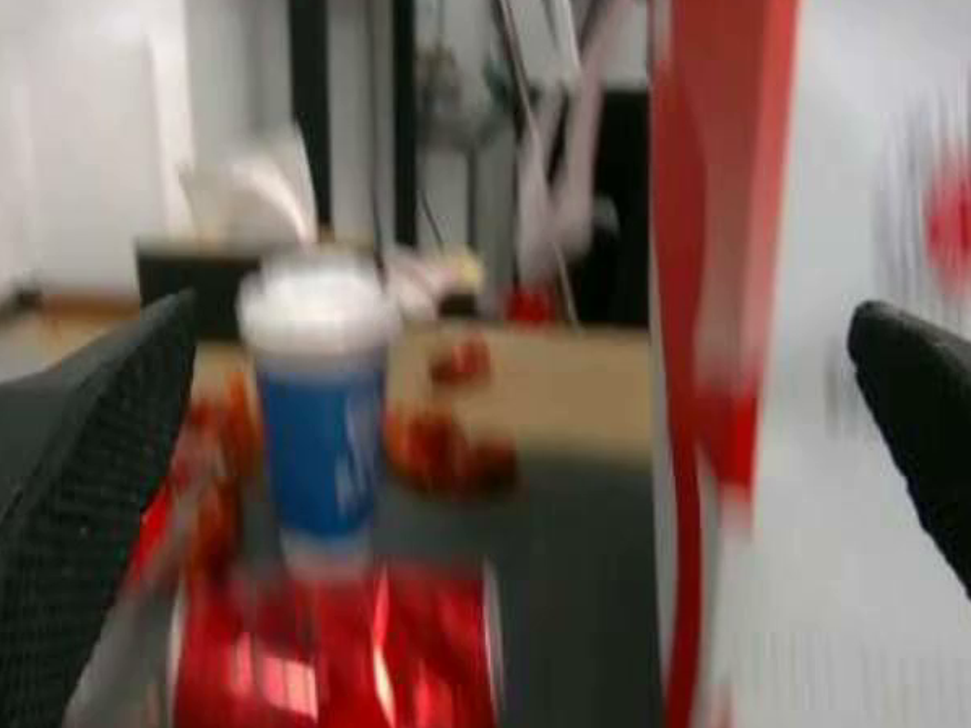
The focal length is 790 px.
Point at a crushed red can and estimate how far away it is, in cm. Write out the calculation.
Position in the image: (362, 676)
Opposite edges: (169, 670), (499, 683)
Apparent span = sqrt((499 - 169)^2 + (683 - 670)^2) = 330 px
Real span: about 13.7 cm
Depth = focal length * real span / apparent span = 790 * 13.7 / 330 = 32.8 cm
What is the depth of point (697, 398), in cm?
23.7
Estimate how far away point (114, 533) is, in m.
0.10
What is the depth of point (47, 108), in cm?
84.8
